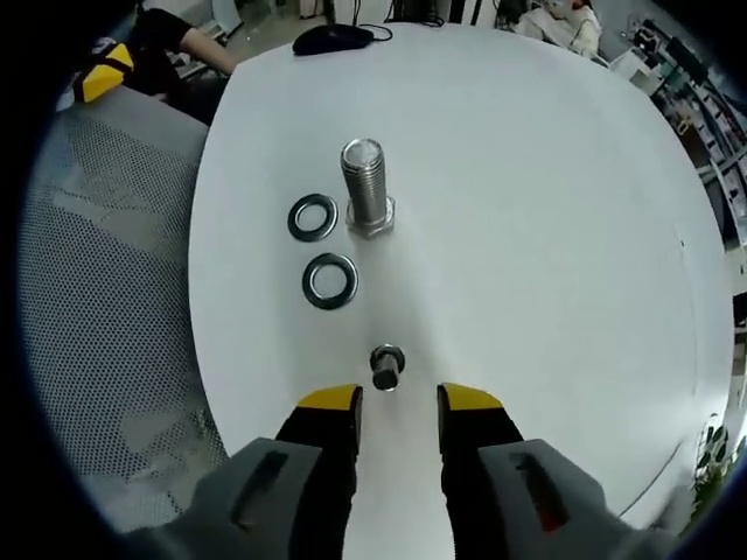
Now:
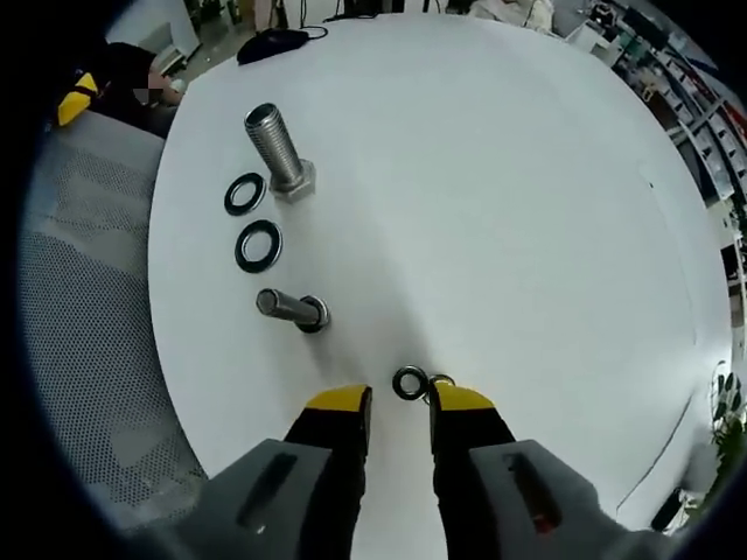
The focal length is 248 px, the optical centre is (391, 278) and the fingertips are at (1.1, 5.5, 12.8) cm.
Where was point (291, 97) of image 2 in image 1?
[352, 102]
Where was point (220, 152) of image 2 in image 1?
[270, 153]
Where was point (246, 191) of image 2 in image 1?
[315, 217]
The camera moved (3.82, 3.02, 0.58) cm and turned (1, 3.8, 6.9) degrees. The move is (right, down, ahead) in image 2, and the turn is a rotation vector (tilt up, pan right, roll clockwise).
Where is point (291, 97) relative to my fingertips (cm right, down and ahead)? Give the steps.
Same point in image 1: (352, 102)
Lens distortion: too large to triangulate
Depth ≈ 17.7 cm
Right of the camera ≈ -9.8 cm
Down from the camera ≈ -17.6 cm
Offset = (right, down, depth) - fingertips = (-9.8, -17.6, 17.7) - (1.1, 5.5, 12.8) = (-10.9, -23.1, 4.9) cm
Is that point where the fingertips would close? no
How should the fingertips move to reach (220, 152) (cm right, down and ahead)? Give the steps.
Same point in image 1: (270, 153)
Lens distortion: too large to triangulate
Depth ≈ 16.1 cm
Right of the camera ≈ -15.5 cm
Down from the camera ≈ -11.4 cm
Offset = (right, down, depth) - fingertips = (-15.5, -11.4, 16.1) - (1.1, 5.5, 12.8) = (-16.6, -16.9, 3.3) cm
Is that point where the fingertips would close? no
